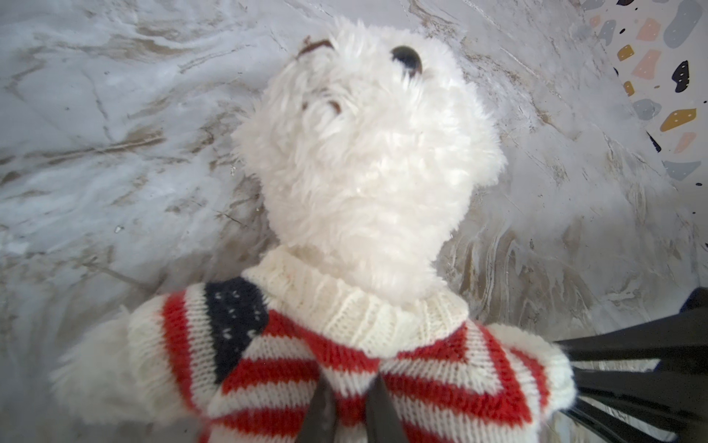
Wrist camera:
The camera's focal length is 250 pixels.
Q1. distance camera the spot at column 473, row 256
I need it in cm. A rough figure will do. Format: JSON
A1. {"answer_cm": 21}

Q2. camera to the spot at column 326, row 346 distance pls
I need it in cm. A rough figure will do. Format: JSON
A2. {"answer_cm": 7}

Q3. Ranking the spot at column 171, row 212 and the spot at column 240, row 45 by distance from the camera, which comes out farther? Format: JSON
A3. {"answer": "spot at column 240, row 45"}

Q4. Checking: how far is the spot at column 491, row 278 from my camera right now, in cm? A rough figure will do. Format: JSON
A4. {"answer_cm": 21}

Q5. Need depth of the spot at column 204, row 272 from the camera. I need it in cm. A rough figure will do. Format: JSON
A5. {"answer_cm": 14}

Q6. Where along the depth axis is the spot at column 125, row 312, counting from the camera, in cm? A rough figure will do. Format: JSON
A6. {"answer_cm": 12}

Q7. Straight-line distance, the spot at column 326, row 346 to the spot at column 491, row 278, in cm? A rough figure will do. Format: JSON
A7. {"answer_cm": 19}

